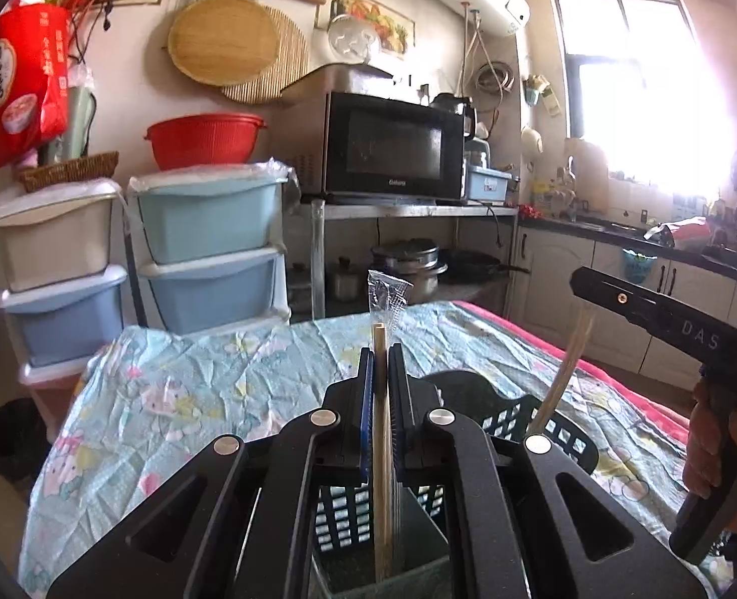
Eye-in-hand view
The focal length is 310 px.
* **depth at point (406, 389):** 88 millimeters
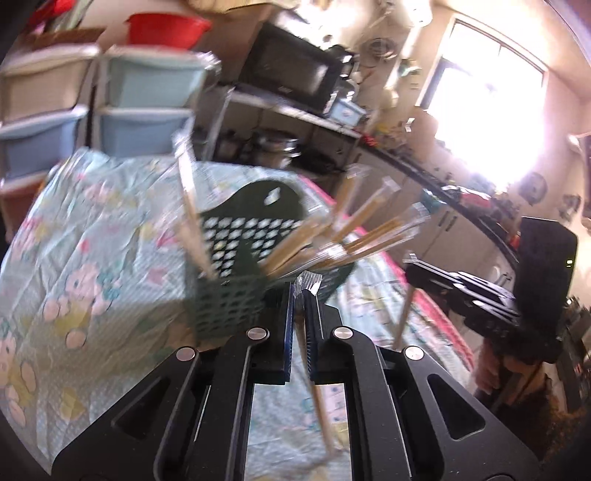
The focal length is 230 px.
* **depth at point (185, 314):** 234 millimeters
